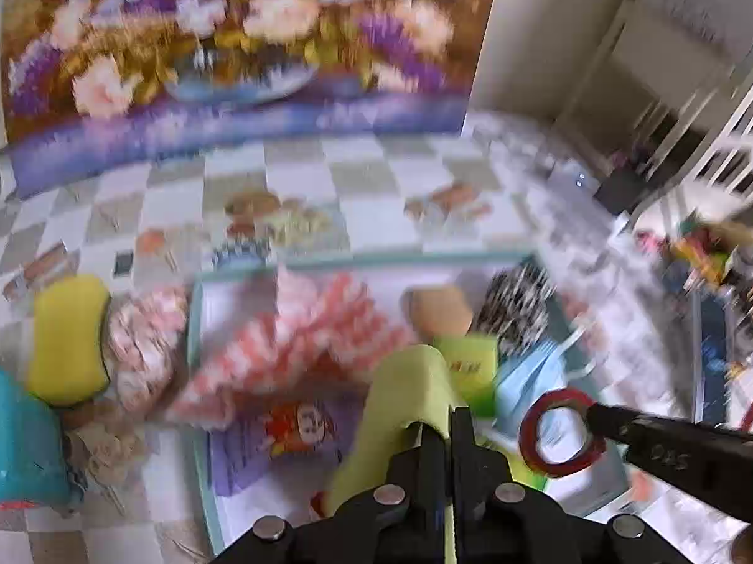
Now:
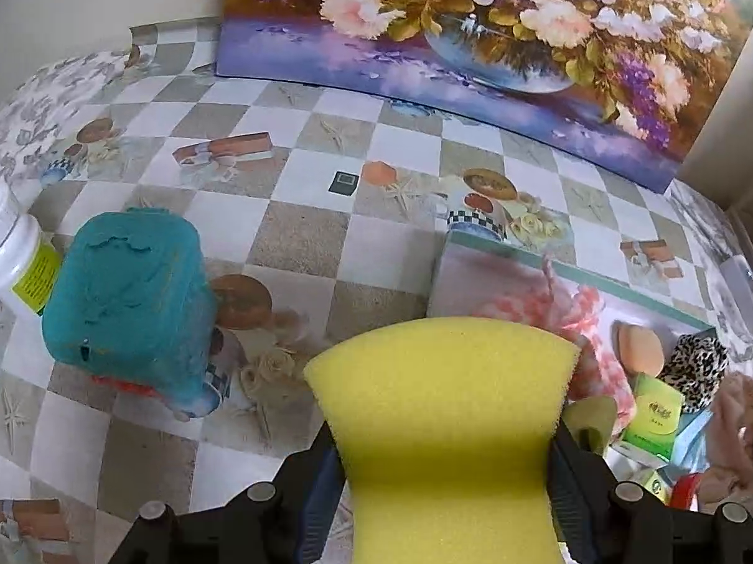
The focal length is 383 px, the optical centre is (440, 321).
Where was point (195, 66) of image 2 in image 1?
[5, 195]
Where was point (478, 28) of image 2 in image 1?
[209, 58]
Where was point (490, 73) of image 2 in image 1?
[234, 94]
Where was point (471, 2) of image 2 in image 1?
[195, 39]
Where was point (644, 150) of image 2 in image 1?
[420, 100]
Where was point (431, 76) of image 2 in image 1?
[183, 122]
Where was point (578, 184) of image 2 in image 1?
[350, 163]
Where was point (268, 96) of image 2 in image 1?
[60, 202]
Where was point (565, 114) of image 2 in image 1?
[323, 98]
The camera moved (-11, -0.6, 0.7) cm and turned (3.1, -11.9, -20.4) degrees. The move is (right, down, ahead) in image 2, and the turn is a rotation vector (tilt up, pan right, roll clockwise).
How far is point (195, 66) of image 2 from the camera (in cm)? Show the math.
Same point in image 1: (5, 195)
Lens distortion: too large to triangulate
Depth by eye ≈ 31.9 cm
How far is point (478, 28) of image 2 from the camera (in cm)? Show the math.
Same point in image 1: (209, 58)
Lens distortion: too large to triangulate
Depth by eye ≈ 30.7 cm
